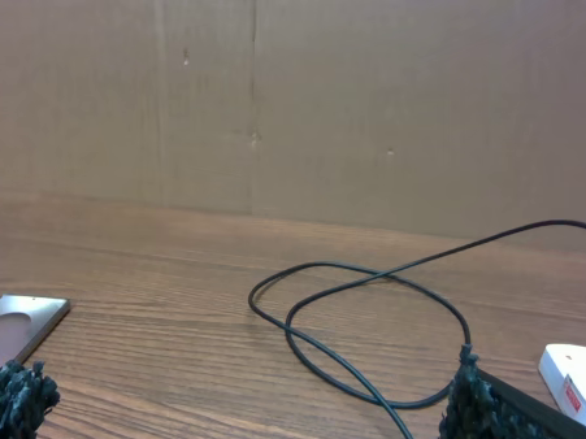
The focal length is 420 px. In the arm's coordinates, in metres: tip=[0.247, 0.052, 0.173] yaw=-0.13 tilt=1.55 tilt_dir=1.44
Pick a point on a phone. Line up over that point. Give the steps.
Phone: at (1, 337)
Going straight down, the gripper lands: below the image
Offset right in the image ≈ -0.222 m
Offset up in the image ≈ 0.228 m
Image right, in the arm's axes = (cos(yaw), sin(yaw)) = (cos(-0.13), sin(-0.13)) = (0.992, -0.130)
Image up, in the arm's axes = (-sin(yaw), cos(yaw)) = (0.130, 0.992)
Move = offset right × image right + offset up × image up = -0.222 × (0.992, -0.130) + 0.228 × (0.130, 0.992) = (-0.191, 0.255) m
New position = tip + move = (0.247, 0.052) + (-0.191, 0.255) = (0.056, 0.307) m
Distance to move = √((-0.191)² + 0.255²) = 0.319 m
Already lined up (within 0.02 m)? 0.319 ≥ 0.02, so no
